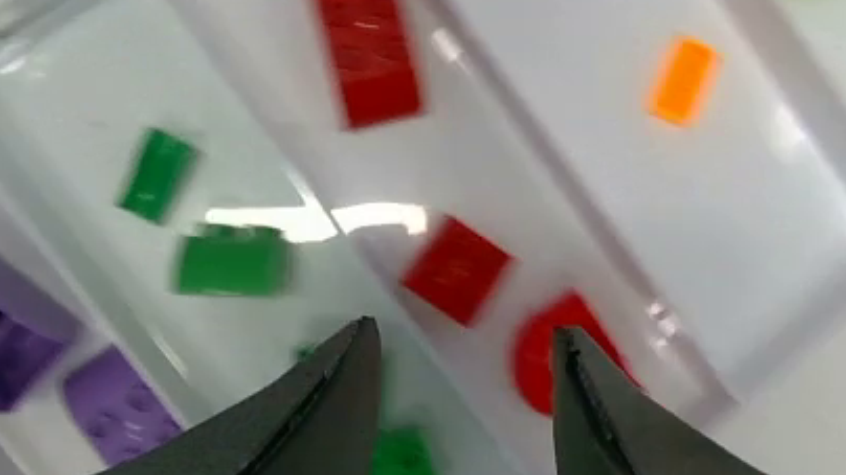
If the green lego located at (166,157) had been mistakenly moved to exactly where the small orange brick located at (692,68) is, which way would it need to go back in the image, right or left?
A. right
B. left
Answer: B.
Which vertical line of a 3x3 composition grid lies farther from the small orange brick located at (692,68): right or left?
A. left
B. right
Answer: A.
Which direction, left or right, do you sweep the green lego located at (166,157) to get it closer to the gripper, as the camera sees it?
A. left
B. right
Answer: B.
